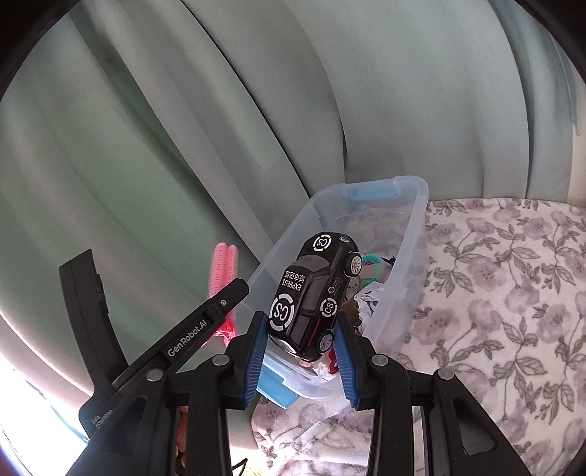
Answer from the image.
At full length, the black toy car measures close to 0.070 m.
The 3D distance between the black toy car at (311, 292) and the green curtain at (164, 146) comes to 0.364 m.
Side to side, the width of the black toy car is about 0.035 m.
